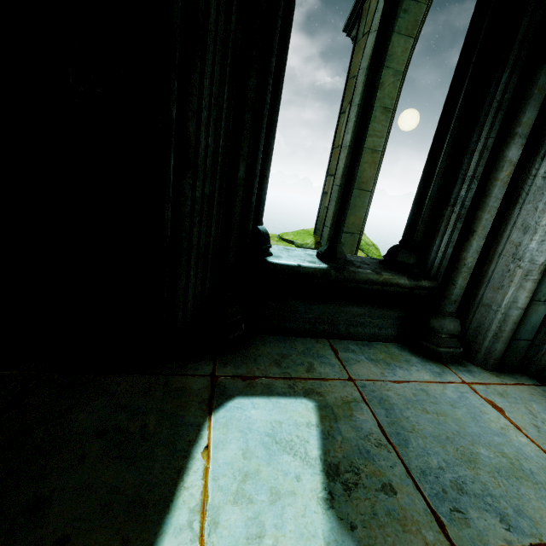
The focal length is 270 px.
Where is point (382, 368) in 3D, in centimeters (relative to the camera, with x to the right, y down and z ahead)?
(97, 84, 241)

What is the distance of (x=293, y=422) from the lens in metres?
1.70

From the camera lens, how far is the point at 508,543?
126 cm

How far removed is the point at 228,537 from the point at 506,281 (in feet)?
9.37

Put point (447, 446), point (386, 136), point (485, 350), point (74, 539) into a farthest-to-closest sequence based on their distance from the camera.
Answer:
point (386, 136) → point (485, 350) → point (447, 446) → point (74, 539)

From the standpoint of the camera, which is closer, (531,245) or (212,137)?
(212,137)

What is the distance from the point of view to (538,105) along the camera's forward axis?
7.12ft

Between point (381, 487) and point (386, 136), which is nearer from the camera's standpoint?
point (381, 487)

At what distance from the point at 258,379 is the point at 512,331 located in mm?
2381

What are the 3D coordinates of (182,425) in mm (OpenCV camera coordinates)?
(-517, 866, 1553)

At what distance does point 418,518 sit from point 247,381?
1.17 m

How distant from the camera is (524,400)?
2.31 metres

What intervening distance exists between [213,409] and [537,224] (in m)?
2.94

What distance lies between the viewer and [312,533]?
117cm

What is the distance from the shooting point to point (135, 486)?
1224 mm

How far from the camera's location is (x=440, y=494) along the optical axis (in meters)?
1.42

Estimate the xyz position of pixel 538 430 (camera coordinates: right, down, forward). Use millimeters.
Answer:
(1942, 1150, 1995)

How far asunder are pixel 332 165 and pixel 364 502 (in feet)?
24.6

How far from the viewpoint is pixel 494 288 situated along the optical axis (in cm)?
255

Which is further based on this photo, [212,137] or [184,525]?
[212,137]

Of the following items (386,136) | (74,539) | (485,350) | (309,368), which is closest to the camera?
(74,539)

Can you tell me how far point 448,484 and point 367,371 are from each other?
91cm

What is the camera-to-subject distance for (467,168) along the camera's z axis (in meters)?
2.46
